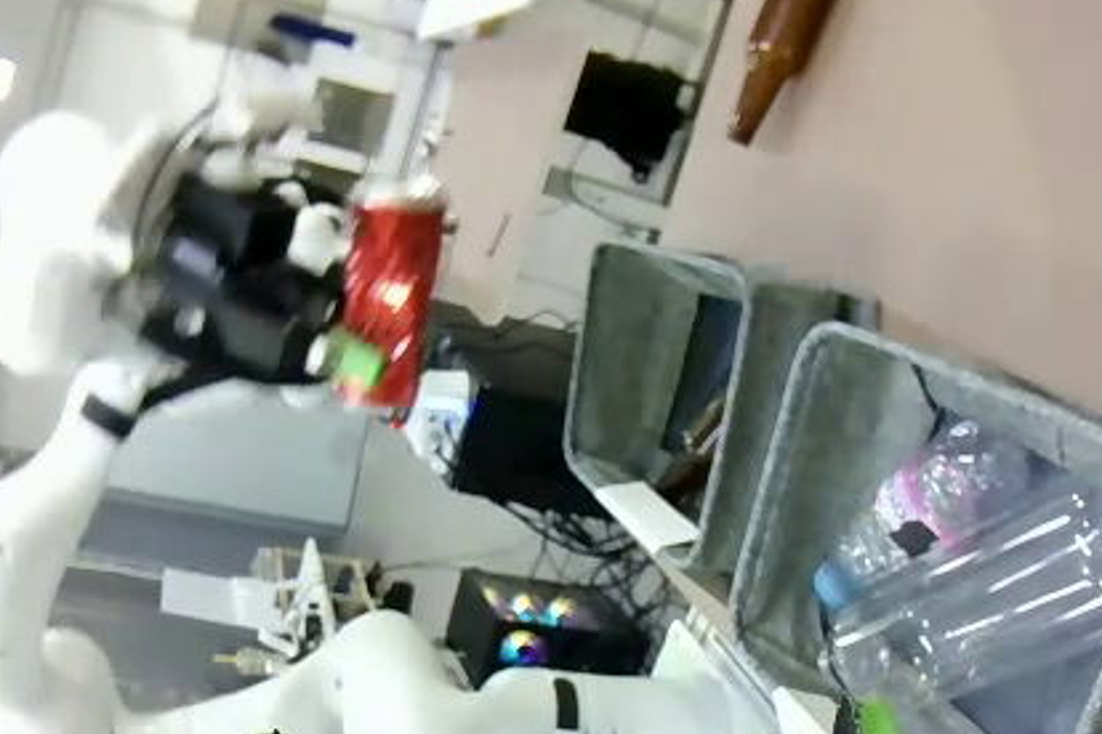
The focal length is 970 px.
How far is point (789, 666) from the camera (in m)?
0.606
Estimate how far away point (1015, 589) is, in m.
0.509
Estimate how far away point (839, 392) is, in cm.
59.0
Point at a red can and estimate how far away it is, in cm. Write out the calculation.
Location: (389, 293)
Opposite edges: (372, 404), (404, 181)
Span in the image = sqrt((404 - 372)^2 + (404 - 181)^2) = 225 px
Actual span: about 13.1 cm
Distance = focal length * actual span / span in the image = 970 * 13.1 / 225 = 56.5 cm
